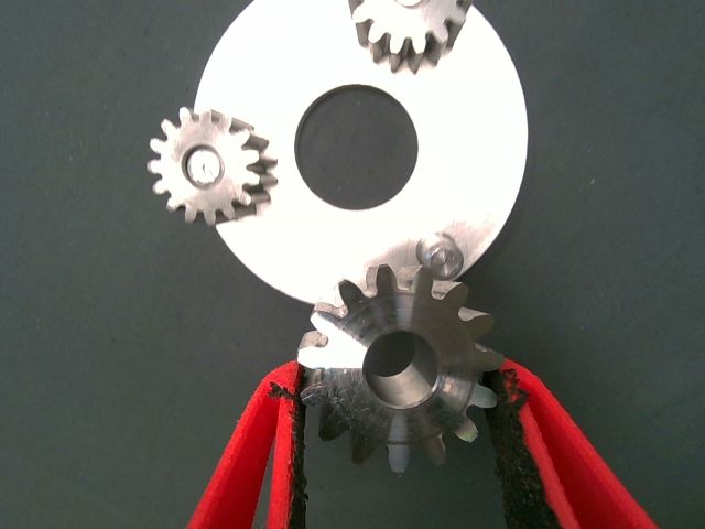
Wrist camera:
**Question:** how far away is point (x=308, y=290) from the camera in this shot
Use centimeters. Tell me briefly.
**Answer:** The estimated depth of point (x=308, y=290) from the camera is 19.0 centimeters.

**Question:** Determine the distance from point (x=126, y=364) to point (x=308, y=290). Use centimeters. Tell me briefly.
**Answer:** A string stretched from point (x=126, y=364) to point (x=308, y=290) would measure 10.3 centimeters.

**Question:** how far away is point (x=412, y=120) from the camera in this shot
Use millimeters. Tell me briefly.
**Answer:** Point (x=412, y=120) is at a depth of 174 millimeters.

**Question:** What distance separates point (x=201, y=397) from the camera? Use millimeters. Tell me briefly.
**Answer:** Point (x=201, y=397) lies at roughly 209 millimeters from the camera.

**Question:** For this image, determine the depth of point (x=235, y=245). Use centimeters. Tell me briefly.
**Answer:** Looking through the camera, point (x=235, y=245) is about 18.7 centimeters away.

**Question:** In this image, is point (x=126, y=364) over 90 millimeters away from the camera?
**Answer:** yes

